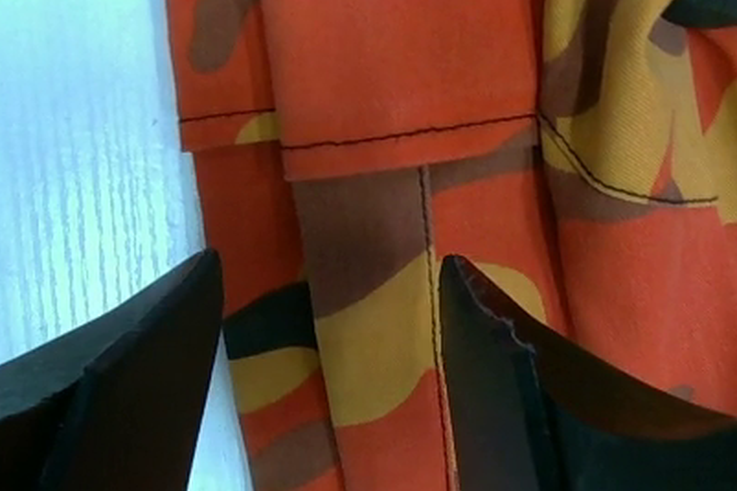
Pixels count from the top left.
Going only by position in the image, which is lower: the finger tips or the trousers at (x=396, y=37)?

the finger tips

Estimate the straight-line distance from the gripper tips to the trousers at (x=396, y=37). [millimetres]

56

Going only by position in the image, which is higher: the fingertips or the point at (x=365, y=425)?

the fingertips

